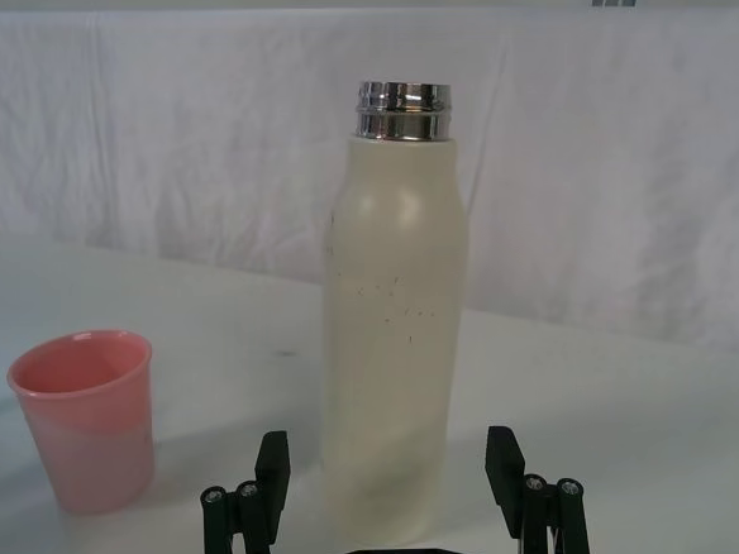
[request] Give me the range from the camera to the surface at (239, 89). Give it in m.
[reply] 0.623 metres
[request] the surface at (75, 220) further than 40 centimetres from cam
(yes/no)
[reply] yes
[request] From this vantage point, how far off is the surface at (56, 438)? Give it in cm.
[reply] 24.5 centimetres
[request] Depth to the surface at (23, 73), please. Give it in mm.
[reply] 721 millimetres
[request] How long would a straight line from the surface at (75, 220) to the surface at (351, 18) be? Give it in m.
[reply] 0.529 metres
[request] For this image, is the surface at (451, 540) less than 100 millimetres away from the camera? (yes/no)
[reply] no
